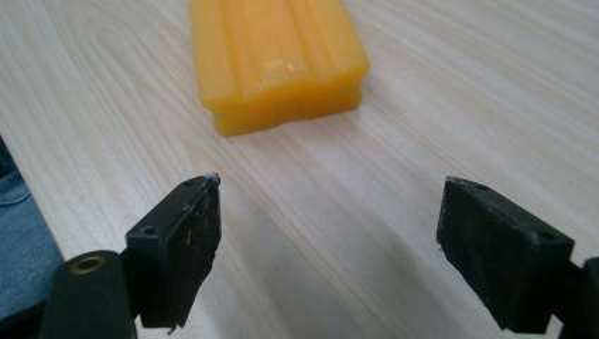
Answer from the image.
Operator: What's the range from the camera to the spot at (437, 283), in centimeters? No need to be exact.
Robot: about 12 centimeters
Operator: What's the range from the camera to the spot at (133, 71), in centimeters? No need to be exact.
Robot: about 17 centimeters
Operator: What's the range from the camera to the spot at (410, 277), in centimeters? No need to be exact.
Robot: about 12 centimeters
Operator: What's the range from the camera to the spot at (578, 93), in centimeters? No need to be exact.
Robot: about 16 centimeters
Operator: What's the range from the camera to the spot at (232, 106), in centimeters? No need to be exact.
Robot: about 13 centimeters
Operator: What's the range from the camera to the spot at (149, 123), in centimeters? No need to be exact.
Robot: about 16 centimeters
